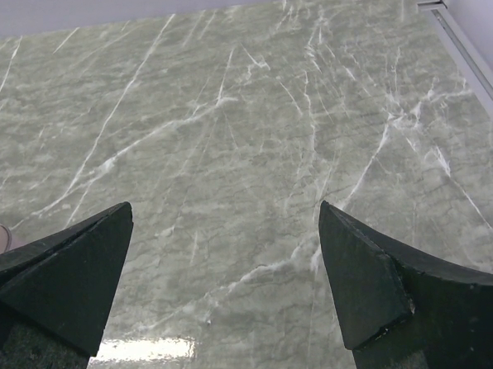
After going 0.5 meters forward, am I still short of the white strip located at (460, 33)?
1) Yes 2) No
2

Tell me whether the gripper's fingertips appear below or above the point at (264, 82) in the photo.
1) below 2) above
1

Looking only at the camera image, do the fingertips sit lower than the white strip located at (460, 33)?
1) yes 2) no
1

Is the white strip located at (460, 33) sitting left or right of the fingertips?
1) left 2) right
2

